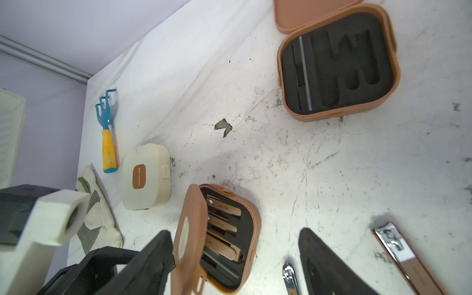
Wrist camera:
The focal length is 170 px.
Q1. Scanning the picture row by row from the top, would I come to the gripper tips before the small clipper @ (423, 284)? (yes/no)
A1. yes

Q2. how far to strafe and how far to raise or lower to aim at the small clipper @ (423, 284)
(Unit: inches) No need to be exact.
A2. right 6, down 2

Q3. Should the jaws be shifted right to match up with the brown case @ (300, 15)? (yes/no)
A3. yes

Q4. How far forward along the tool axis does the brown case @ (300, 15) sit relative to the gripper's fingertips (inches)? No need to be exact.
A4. 8

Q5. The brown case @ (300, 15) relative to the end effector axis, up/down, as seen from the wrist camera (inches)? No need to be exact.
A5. up 5

